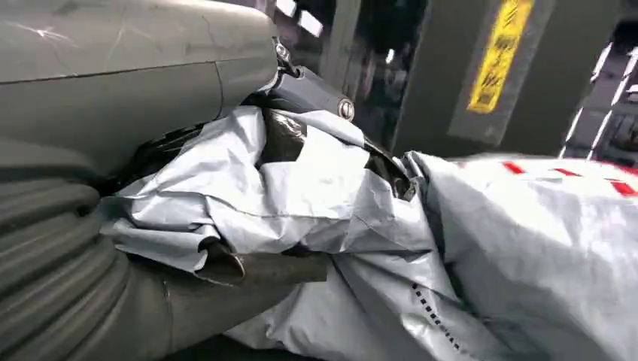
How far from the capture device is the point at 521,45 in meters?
0.263

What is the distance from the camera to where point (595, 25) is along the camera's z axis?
0.815ft

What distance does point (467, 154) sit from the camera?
29.6 cm

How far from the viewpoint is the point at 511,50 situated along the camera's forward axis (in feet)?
0.871

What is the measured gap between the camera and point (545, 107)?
10.68 inches

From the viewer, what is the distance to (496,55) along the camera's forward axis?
0.269 m

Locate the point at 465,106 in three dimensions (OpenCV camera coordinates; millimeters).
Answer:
(126, -68, 286)

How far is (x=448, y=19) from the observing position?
27.0 centimetres

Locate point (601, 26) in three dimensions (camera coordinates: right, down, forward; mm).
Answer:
(216, -122, 248)

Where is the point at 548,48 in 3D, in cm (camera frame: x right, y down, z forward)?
(18.3, -11.0, 25.9)

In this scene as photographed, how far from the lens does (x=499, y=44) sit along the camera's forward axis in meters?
0.267

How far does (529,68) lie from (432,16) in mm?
92

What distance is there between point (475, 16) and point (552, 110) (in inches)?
4.04

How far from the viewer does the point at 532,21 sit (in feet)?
0.843
